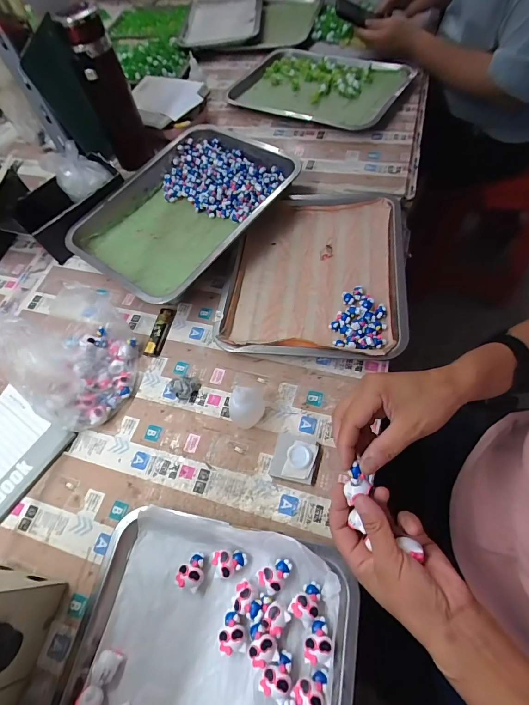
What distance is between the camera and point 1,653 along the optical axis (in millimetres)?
292

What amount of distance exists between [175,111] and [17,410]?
59.6 centimetres

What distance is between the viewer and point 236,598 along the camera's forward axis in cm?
34.0

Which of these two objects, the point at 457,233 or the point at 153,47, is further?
the point at 457,233

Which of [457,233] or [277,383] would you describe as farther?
[457,233]

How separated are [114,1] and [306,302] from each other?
1.05 m

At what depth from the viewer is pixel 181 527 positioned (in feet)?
1.26

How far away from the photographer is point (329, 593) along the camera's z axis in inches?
13.43

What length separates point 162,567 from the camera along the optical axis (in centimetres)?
37.6

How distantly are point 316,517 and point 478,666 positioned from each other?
169mm

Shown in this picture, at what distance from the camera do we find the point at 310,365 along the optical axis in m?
0.48

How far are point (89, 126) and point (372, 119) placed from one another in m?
0.49

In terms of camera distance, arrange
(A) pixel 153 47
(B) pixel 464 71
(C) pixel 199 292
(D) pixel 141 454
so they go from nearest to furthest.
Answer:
(D) pixel 141 454 → (C) pixel 199 292 → (B) pixel 464 71 → (A) pixel 153 47

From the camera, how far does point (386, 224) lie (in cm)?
55.9

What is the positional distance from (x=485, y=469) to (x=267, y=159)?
0.56 meters

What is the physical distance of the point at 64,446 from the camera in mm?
453

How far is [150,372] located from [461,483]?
424mm

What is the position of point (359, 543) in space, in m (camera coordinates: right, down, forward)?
(0.087, 0.177, 0.327)

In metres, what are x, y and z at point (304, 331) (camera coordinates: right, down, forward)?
(0.057, -0.030, 0.507)

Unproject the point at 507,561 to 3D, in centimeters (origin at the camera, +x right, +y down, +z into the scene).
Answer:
(23.8, 20.5, 34.8)

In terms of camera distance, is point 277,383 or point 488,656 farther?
point 277,383

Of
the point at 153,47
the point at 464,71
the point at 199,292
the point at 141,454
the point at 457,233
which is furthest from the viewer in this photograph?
the point at 457,233

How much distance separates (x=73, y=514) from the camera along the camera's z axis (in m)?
0.42
